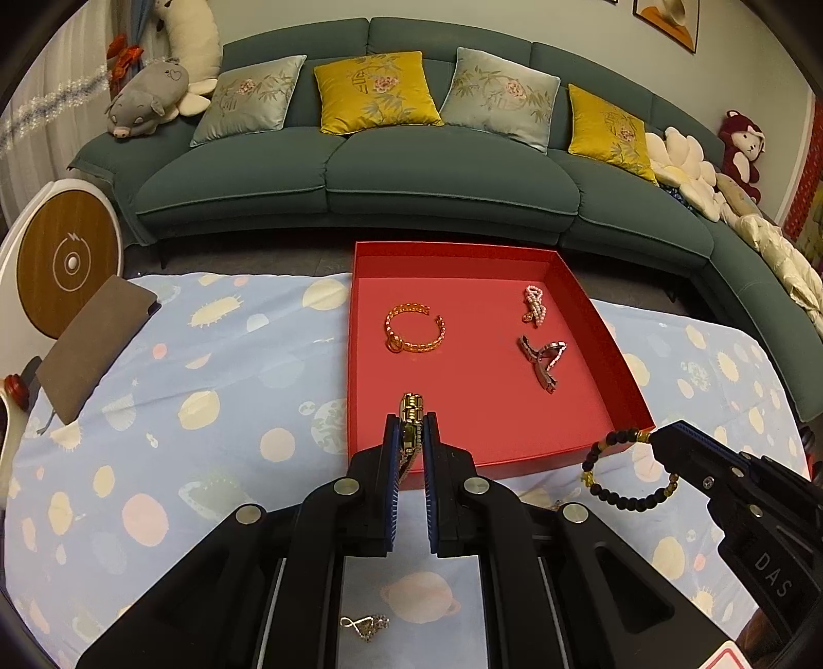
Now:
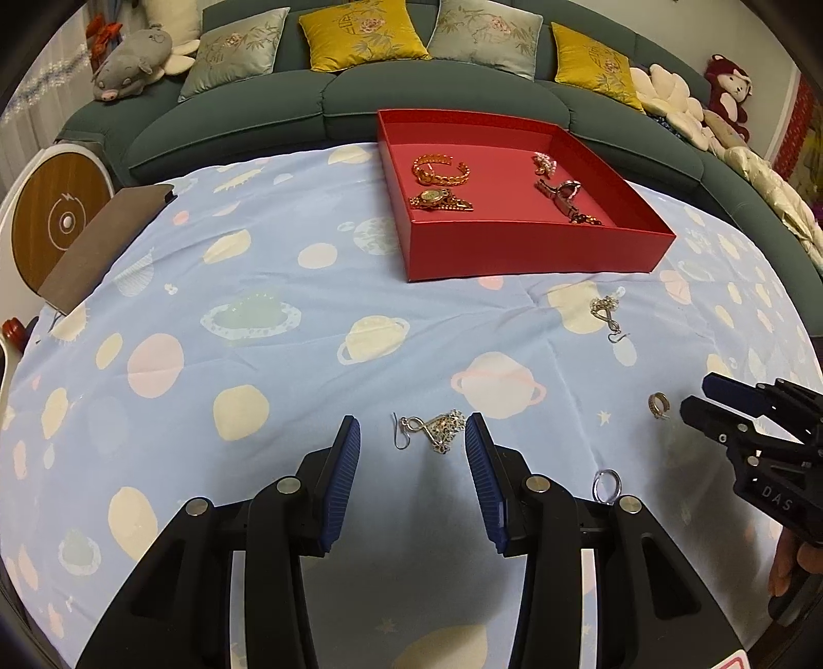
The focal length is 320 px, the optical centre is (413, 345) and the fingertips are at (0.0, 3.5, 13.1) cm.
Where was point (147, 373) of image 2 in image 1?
[139, 523]
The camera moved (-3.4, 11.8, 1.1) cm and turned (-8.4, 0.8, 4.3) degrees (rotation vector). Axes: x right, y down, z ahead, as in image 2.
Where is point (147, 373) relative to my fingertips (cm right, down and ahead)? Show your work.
Same point in image 1: (139, 523)
Lens distortion: too large to triangulate
Estimated depth ≈ 16.1 cm
Right of the camera ≈ -18.1 cm
Down from the camera ≈ 1.9 cm
Offset = (right, down, depth) - fingertips = (-18.1, 1.9, 16.1) - (0.0, 3.5, 13.1) = (-18.1, -1.6, 3.0) cm
Is that point where the fingertips would close? no
